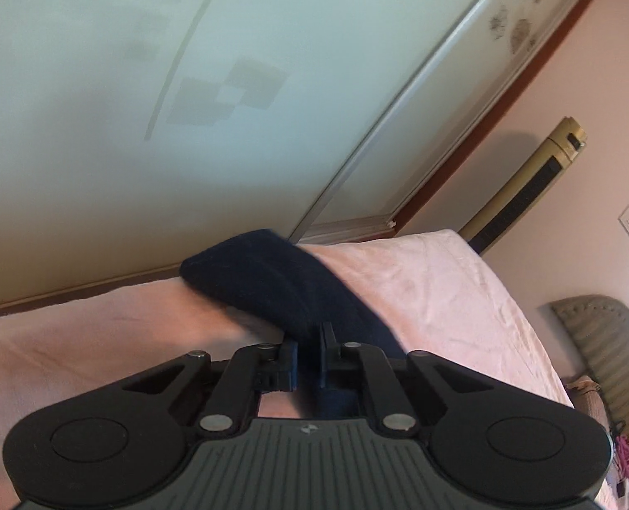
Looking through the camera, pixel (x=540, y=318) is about 105.4 centimetres away.
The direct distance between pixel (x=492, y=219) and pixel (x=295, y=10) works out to 94.7 centimetres.
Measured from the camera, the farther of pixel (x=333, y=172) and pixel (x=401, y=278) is pixel (x=333, y=172).
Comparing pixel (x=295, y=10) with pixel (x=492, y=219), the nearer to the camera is pixel (x=295, y=10).
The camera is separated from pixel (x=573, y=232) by 91.6 centimetres.
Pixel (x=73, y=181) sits 27.5 centimetres from the camera.
